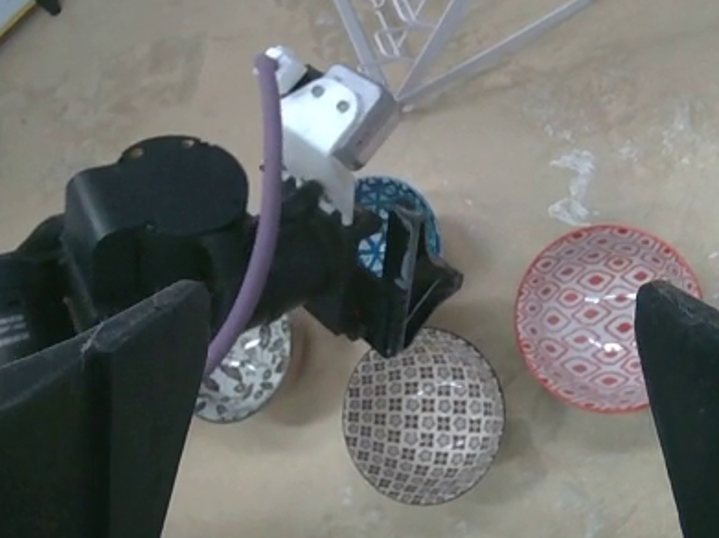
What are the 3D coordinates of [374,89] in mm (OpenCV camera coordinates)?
(7, -88, 348)

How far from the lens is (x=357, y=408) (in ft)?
1.67

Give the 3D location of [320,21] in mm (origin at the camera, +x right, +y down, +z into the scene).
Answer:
(-36, -232, 665)

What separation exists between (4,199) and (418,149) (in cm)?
49.4

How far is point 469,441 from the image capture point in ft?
1.59

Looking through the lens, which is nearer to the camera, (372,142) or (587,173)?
(372,142)

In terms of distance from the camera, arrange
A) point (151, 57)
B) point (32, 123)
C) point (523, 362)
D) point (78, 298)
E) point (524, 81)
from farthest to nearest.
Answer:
point (32, 123)
point (151, 57)
point (524, 81)
point (523, 362)
point (78, 298)

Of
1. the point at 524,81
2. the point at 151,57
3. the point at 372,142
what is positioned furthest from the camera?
the point at 151,57

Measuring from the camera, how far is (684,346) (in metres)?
0.12

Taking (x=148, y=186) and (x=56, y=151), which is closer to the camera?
(x=148, y=186)

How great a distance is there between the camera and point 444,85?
0.59 metres

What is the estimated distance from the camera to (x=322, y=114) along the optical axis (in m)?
0.35

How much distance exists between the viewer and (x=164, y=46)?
754mm

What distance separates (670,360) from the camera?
12.4 cm

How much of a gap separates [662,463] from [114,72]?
65.2 cm

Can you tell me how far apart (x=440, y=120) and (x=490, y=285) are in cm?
14.6

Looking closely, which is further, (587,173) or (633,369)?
(587,173)

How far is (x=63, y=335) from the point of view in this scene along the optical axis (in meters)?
0.32

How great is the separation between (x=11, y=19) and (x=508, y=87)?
0.61m

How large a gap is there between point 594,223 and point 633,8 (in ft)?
0.57

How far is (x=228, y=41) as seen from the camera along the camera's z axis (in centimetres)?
71.4

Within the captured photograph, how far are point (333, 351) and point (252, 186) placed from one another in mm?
174

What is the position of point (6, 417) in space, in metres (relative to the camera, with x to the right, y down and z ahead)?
(-0.041, 0.017, 0.088)
